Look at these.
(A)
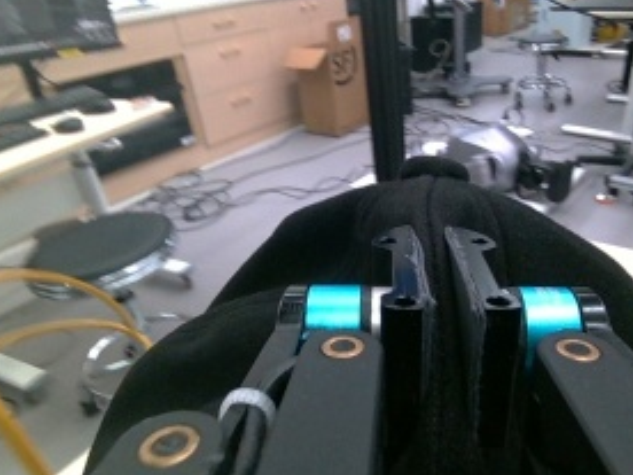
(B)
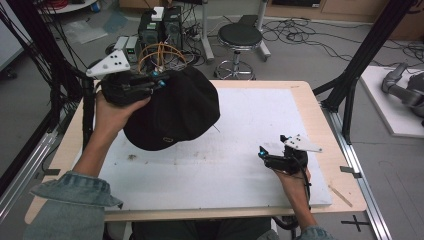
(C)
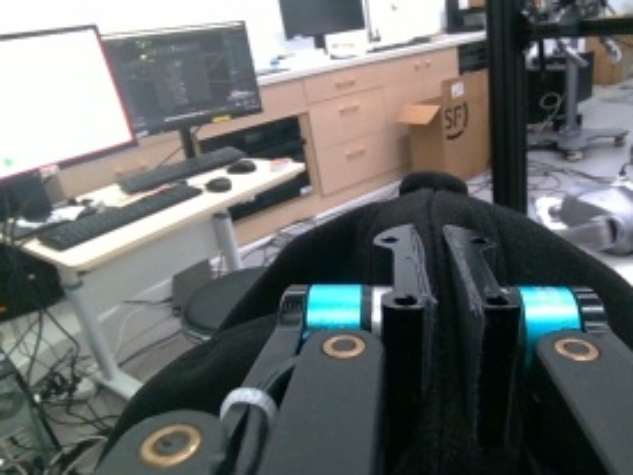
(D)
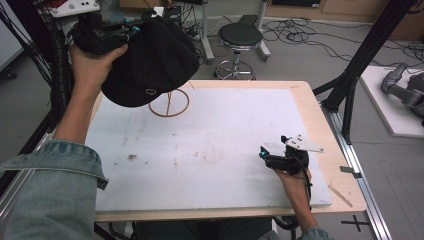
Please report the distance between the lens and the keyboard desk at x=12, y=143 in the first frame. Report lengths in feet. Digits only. 4.5
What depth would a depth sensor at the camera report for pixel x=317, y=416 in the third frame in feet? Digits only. 0.2
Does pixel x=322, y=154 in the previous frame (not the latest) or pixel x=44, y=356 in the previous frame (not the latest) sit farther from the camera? pixel x=322, y=154 in the previous frame (not the latest)
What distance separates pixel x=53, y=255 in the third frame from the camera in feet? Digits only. 4.2
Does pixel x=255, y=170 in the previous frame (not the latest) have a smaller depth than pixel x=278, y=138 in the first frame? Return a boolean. true
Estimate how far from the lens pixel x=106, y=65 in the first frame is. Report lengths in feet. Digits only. 8.0
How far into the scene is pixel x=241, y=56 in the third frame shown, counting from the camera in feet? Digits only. 5.9
